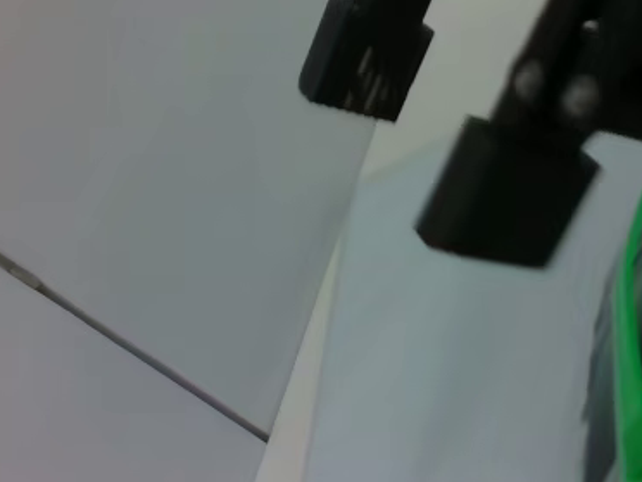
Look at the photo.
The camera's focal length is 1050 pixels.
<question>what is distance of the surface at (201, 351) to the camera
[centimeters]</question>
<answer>~42.8 cm</answer>
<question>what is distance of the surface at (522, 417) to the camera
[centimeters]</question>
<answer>~34.7 cm</answer>
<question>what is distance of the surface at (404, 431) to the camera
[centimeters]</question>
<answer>~38.7 cm</answer>
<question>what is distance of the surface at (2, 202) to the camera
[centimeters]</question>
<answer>~37.5 cm</answer>
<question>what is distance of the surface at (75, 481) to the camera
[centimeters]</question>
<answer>~38.3 cm</answer>
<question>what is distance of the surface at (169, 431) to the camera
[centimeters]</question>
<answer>~41.3 cm</answer>
